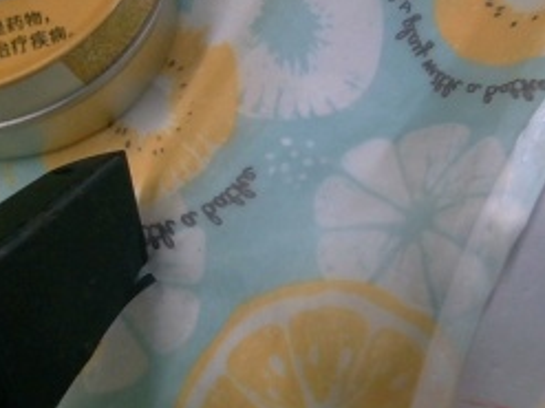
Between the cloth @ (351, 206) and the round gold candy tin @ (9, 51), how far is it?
Around 6.5cm
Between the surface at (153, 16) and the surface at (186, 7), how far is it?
Around 2.0cm
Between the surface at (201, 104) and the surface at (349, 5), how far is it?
Around 4.2cm
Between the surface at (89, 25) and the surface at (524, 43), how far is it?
Around 8.8cm
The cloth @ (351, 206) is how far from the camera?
Around 9.5cm
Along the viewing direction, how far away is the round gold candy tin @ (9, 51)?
Around 8.7cm
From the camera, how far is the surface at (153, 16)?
Around 9.8cm
